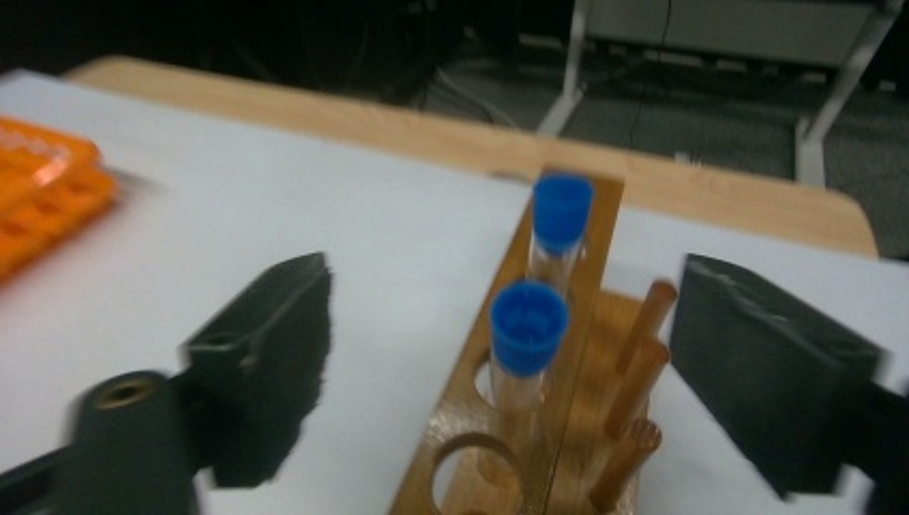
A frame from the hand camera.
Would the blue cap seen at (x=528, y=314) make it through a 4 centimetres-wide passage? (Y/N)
Y.
